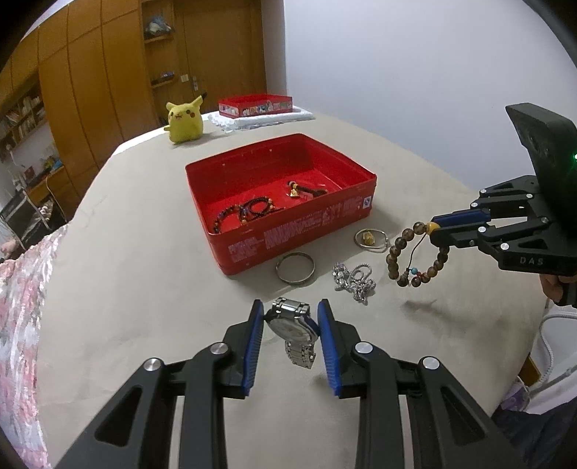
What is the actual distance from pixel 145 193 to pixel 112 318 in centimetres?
32.5

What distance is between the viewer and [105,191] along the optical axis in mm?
490

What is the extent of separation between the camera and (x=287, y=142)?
1.473 ft

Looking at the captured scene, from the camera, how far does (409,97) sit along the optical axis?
0.93 m

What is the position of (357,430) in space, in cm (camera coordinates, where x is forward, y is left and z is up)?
(13.4, -6.0, -17.0)

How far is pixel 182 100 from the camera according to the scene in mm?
1876

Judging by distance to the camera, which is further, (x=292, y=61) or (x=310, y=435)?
(x=292, y=61)

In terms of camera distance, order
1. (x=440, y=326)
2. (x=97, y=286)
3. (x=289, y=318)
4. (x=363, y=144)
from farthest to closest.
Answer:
(x=363, y=144), (x=97, y=286), (x=440, y=326), (x=289, y=318)

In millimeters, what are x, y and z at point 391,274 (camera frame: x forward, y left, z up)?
(205, -102, -39)

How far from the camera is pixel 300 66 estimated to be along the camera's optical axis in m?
1.67

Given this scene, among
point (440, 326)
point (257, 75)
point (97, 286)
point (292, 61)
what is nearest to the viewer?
point (440, 326)

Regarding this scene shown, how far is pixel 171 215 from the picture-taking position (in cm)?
37.4

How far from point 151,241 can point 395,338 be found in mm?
374

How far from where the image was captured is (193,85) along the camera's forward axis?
6.744ft

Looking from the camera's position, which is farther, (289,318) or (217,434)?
(289,318)

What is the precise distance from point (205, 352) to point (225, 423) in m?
0.15

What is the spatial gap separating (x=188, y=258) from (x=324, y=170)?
30.1cm

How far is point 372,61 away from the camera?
1.01 metres

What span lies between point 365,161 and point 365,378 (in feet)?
1.70

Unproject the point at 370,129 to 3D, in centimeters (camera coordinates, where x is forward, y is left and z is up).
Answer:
(132.6, -54.5, 71.3)

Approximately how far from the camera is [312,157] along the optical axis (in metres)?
0.45

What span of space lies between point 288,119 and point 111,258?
73.9 centimetres

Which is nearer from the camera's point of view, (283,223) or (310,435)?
(310,435)
